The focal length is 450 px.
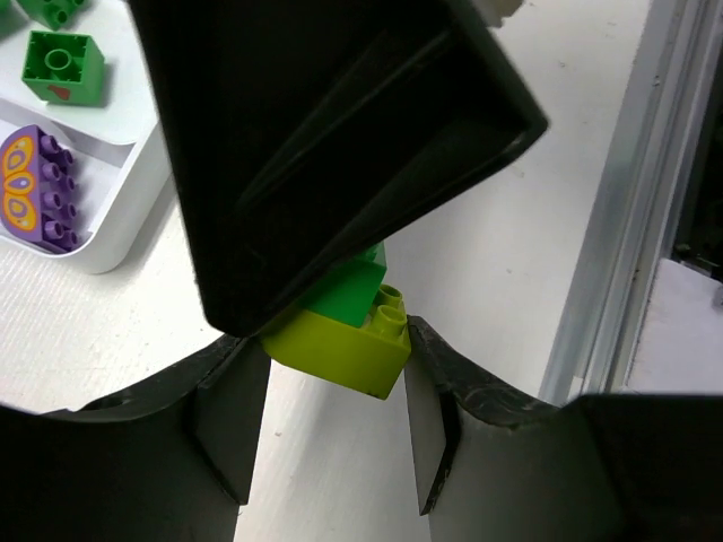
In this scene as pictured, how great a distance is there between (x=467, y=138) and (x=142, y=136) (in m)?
0.197

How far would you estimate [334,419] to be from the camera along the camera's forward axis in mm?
247

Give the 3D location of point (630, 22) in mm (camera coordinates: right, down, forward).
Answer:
(206, -187, 325)

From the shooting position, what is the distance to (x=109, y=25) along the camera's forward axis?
0.275m

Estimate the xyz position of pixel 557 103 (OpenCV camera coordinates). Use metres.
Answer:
(0.141, -0.119, 0.304)

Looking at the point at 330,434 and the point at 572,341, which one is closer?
the point at 330,434

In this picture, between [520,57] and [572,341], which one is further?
[520,57]

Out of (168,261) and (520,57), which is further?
(520,57)

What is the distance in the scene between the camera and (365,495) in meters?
0.241

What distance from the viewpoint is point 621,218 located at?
0.969 feet

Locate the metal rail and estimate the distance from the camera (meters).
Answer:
(610, 226), 0.292 meters

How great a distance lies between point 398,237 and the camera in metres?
0.272

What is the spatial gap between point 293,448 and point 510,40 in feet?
1.002

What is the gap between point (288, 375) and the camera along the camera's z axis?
0.818ft

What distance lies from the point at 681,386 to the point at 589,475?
300 mm

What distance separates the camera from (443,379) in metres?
0.089

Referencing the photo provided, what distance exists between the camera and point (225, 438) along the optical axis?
94mm

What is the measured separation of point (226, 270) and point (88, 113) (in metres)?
0.239
